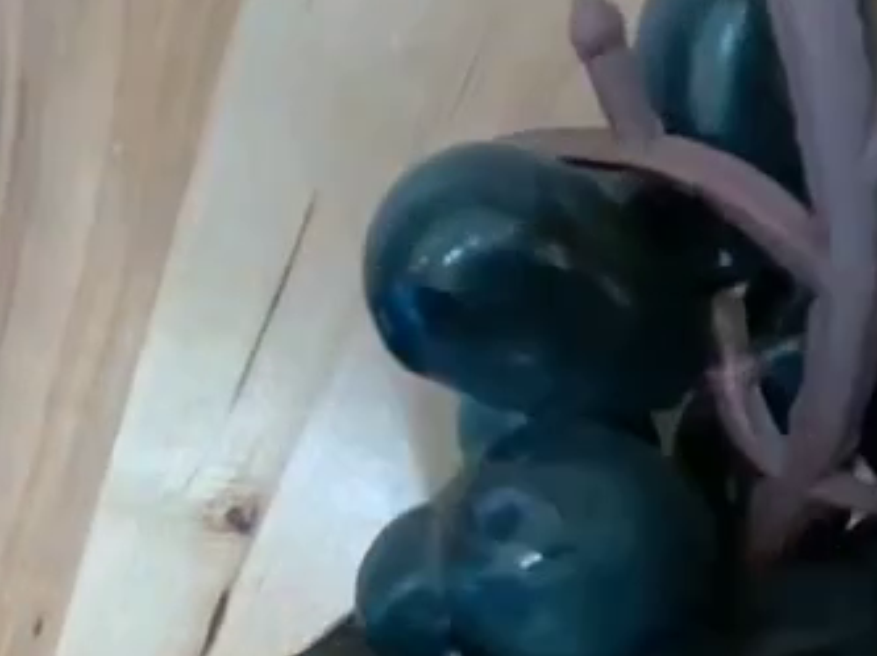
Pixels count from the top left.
**Question:** what move, relative to the hand itself, reaches the grapes @ (809, 501)
**Answer:** right: 0.6 in, then up: 1.1 in, then back: 1.3 in

